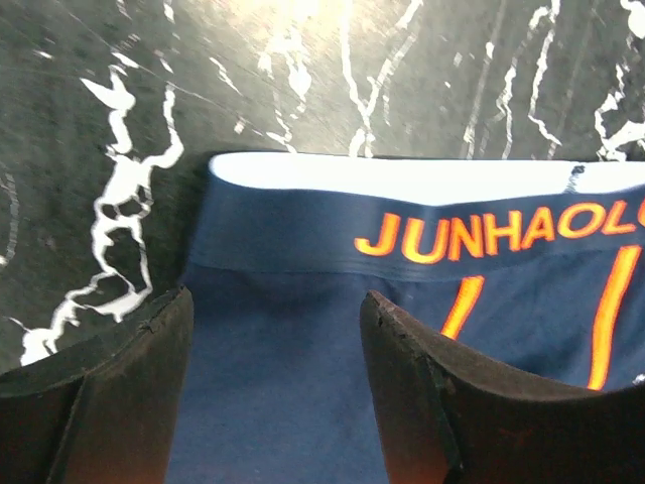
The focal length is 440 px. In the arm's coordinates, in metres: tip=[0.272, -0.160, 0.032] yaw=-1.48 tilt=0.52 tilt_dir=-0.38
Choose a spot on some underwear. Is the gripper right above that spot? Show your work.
Underwear: pixel (545, 257)
Where the gripper would land: (266, 281)
Gap right in the picture ≈ 0.125 m
Gap up in the picture ≈ -0.003 m
Picture right, in the arm's axes = (cos(yaw), sin(yaw)) = (cos(-1.48), sin(-1.48)) = (0.091, -0.996)
Picture up, in the arm's axes = (-sin(yaw), cos(yaw)) = (0.996, 0.091)
Move = gap right × picture right + gap up × picture up = 0.125 × (0.091, -0.996) + (-0.003) × (0.996, 0.091) = (0.008, -0.125) m
Goal = tip + move = (0.272, -0.160) + (0.008, -0.125) = (0.280, -0.285) m
Length of the move = √(0.008² + (-0.125)²) = 0.125 m
Lined up (within 0.02 m)? 0.125 ≥ 0.02, so no
